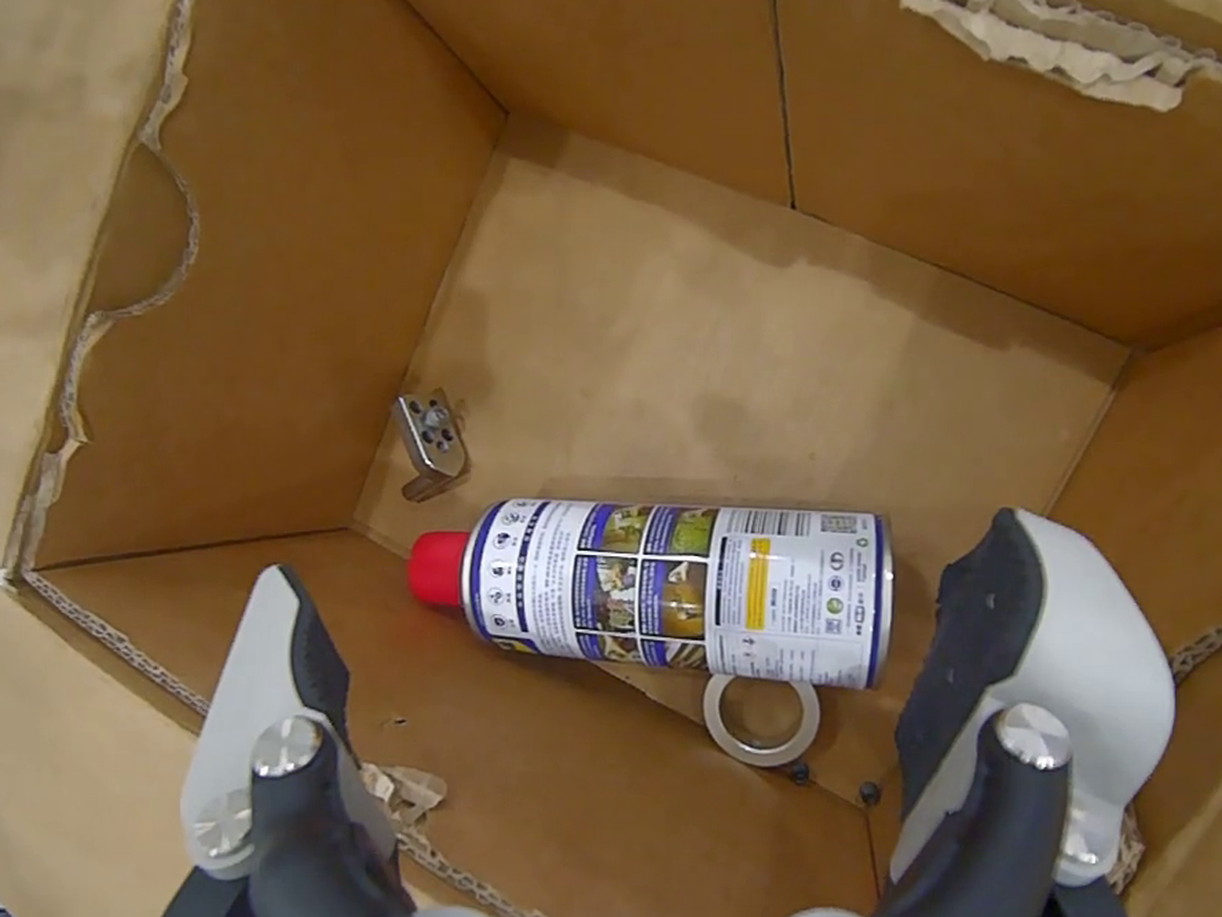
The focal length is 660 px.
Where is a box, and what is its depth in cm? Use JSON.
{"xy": [775, 168], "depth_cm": 23.8}
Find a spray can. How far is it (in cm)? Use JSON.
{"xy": [690, 587], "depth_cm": 23.0}
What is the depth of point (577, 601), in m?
0.241
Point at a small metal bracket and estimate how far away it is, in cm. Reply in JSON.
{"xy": [427, 420], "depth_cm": 29.8}
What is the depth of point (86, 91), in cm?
17.2
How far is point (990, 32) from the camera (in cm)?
12.3
